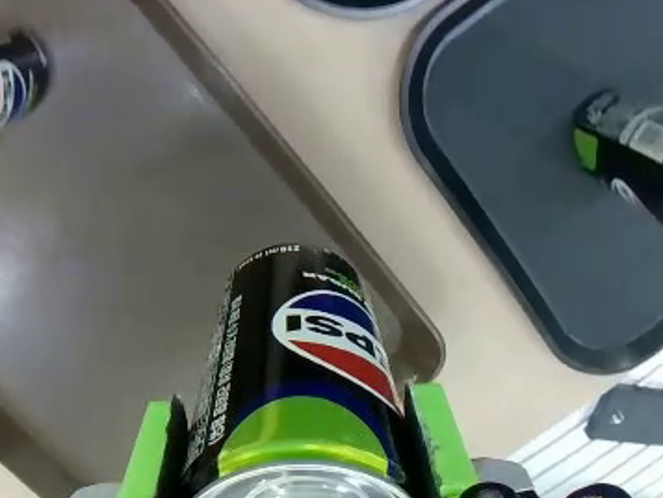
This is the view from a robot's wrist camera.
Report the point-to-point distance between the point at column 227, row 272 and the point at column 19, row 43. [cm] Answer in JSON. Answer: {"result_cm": 17.2}
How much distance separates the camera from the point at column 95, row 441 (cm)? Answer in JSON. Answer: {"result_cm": 42.9}
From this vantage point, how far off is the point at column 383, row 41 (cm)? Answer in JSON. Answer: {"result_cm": 34.4}
